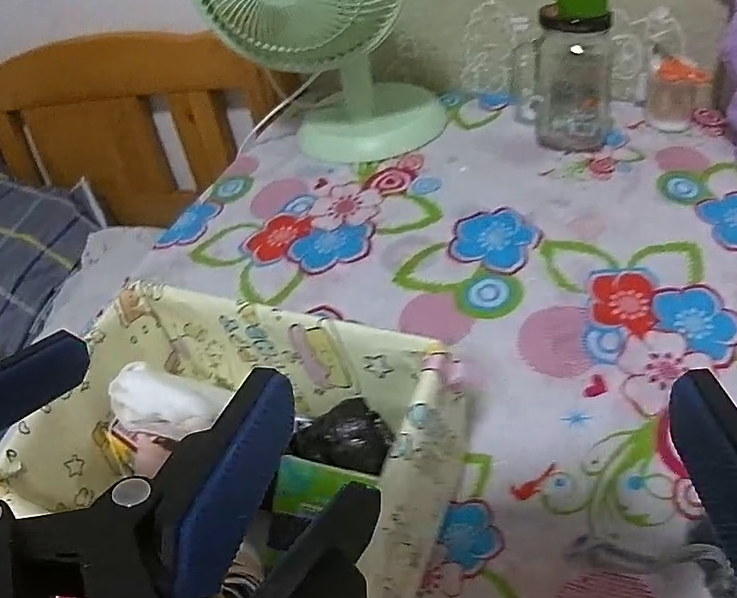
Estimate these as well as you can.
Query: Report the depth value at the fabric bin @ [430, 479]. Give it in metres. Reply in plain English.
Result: The fabric bin @ [430, 479] sits 0.235 metres from the camera.
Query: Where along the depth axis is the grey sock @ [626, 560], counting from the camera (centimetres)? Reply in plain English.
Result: From the lens, the grey sock @ [626, 560] is about 24.2 centimetres away.
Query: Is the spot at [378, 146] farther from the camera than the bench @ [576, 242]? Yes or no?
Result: Yes
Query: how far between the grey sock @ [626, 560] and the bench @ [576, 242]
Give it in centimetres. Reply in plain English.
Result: The vector from the grey sock @ [626, 560] to the bench @ [576, 242] has a length of 26.0 centimetres.
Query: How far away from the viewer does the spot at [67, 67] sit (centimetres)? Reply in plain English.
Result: In camera coordinates, the spot at [67, 67] has a depth of 83.1 centimetres.
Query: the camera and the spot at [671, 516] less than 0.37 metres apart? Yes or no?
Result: Yes
